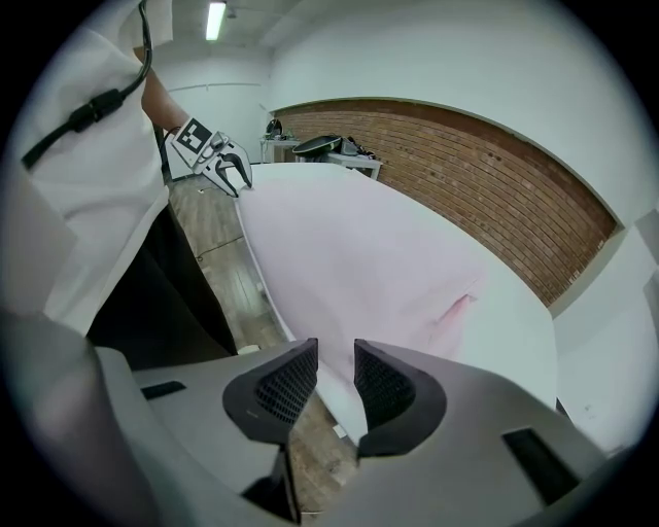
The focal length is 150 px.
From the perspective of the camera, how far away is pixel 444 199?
3.756 feet

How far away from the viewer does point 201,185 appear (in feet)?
7.439

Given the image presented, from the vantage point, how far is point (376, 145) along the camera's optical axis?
1.429 m

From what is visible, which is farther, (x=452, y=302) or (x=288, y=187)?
(x=288, y=187)

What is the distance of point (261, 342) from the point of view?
2.642ft

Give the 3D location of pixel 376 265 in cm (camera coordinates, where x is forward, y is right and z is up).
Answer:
(19.6, 5.6, 0.1)

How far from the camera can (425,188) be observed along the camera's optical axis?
123.9cm

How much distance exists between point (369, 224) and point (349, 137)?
2040mm

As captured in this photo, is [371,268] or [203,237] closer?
[371,268]

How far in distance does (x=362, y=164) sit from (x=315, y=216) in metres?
1.422

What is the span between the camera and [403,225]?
1.010 feet

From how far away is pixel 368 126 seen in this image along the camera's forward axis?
1.386 metres

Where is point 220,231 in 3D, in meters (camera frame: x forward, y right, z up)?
(1.419, -1.194, 0.369)

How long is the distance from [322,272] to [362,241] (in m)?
0.093

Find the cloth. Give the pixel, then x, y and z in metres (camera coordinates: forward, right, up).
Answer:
(360,247), at (0.219, 0.039, 0.026)

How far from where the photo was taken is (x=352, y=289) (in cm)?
16.0

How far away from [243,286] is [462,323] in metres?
1.200
